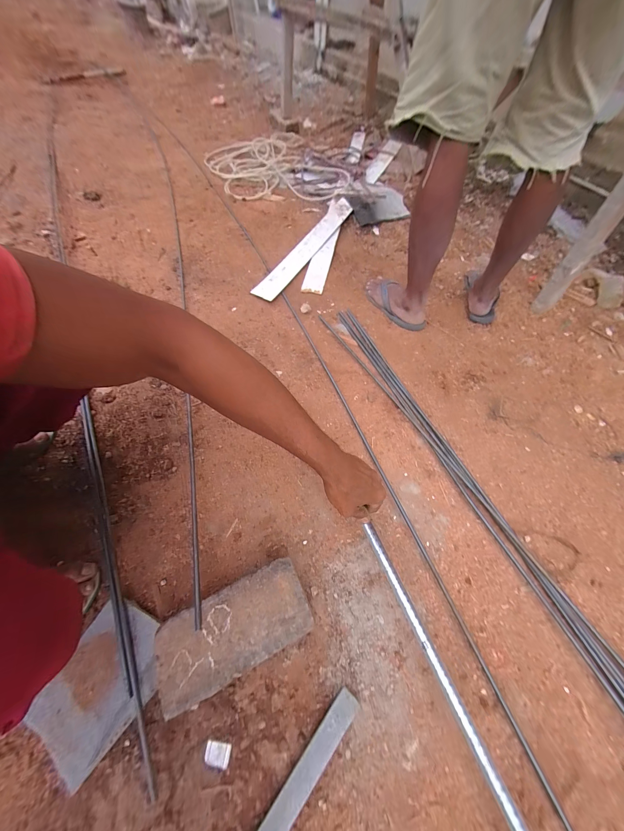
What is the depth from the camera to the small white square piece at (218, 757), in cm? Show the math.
Opposite edges: (220, 741), (214, 769)
Actual size parallel to the image plane ≈ 3.9 cm
Apparent size = √((220 - 214)² + (769 - 741)²) = 29 px
Focal length ≈ 270 px
Depth = focal length × actual size / apparent size = 270 × 3.9 / 29 = 36.3 cm
